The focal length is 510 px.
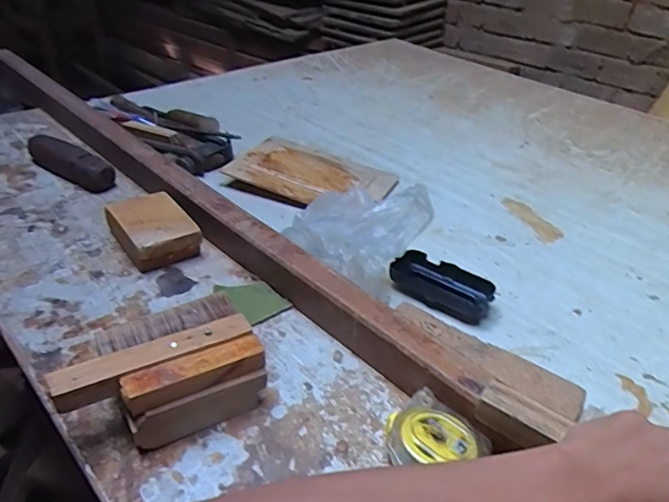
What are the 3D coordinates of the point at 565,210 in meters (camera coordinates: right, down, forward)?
(0.335, -0.058, 0.746)

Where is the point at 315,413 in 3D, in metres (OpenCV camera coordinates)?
(-0.016, 0.135, 0.427)

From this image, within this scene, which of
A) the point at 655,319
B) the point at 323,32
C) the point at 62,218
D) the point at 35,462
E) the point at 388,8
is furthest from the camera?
the point at 323,32

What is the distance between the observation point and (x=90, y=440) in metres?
0.40

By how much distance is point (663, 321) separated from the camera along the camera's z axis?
1.824ft

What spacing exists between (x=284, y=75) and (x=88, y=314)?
80.0 cm

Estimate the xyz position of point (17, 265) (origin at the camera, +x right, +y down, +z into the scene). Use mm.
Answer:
(-359, 17, 581)

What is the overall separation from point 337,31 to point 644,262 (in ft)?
5.68

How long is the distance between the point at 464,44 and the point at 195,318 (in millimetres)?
2044

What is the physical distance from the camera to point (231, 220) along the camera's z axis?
1.911 ft

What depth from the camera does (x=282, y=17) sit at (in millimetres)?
2334

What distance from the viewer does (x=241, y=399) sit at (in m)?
0.41

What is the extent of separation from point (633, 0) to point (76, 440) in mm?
2063

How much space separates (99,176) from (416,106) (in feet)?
2.03

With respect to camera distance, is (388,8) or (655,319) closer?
(655,319)

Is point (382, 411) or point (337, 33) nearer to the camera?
point (382, 411)

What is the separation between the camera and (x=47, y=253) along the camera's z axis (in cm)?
60.0

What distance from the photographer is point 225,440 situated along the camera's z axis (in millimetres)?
402

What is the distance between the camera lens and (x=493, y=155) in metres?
0.88

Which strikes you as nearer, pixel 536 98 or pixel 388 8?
pixel 536 98

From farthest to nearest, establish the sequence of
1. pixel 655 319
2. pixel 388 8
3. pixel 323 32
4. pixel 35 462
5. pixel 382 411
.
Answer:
pixel 323 32 → pixel 388 8 → pixel 35 462 → pixel 655 319 → pixel 382 411

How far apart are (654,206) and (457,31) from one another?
63.60 inches

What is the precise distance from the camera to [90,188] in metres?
0.72
